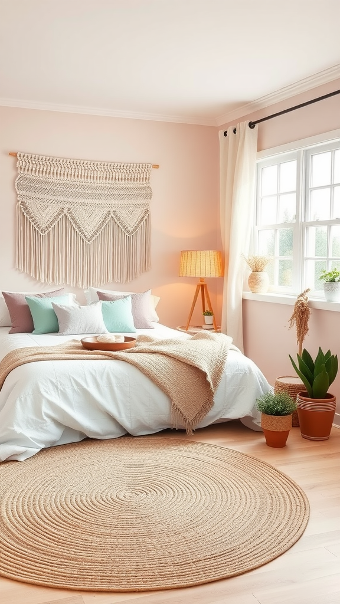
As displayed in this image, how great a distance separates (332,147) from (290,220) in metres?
0.77

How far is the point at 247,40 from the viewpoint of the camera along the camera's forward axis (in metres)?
3.54

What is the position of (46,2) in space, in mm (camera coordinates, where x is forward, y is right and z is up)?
(3049, -670, 1635)

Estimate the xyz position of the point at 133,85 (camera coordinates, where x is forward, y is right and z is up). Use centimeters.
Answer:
(450, -30, 174)

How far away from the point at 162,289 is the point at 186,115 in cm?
173

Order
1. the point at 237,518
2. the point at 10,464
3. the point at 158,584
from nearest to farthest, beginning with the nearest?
the point at 158,584 → the point at 237,518 → the point at 10,464

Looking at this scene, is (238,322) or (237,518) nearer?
(237,518)

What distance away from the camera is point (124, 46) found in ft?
12.1

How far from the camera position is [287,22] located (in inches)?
128

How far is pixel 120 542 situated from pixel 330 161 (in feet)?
10.6

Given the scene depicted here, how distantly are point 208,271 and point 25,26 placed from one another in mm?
2620

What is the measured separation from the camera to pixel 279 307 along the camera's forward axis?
15.6 ft

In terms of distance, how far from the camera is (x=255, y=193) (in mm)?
5207

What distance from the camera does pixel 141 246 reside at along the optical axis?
552cm

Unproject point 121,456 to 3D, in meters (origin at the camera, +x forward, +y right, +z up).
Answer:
(3.25, -0.28, -0.90)

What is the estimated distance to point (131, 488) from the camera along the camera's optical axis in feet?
9.25

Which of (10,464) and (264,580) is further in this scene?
(10,464)

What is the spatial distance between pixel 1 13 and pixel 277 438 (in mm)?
2997

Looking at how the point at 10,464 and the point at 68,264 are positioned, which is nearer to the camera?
the point at 10,464

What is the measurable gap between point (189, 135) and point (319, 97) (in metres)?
1.72

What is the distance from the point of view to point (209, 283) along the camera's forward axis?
5.86 m

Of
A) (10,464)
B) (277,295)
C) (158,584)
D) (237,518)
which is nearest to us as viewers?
(158,584)

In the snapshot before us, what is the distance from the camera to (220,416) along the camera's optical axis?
3740 mm
